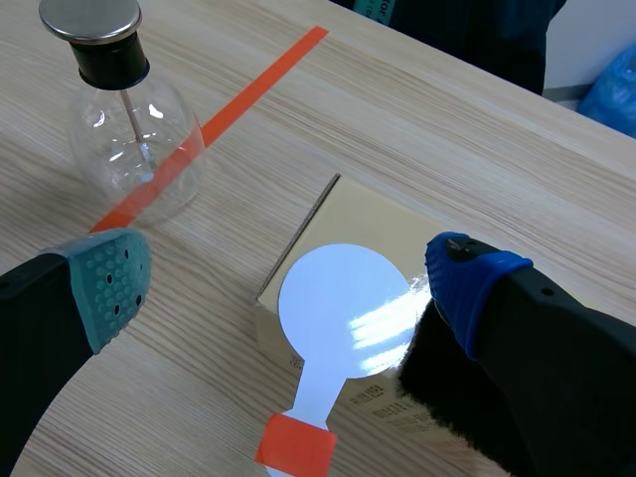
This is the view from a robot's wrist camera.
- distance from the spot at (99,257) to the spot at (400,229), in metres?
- My estimate is 0.166 metres.
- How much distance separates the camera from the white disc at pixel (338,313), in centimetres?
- The depth is 19.9 centimetres.
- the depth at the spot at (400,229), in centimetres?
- I'd estimate 22.9 centimetres.
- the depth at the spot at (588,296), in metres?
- 0.339 metres or so.
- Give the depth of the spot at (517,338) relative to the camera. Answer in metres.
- I'd say 0.085 metres.
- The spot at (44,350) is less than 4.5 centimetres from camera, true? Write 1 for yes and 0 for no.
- 0
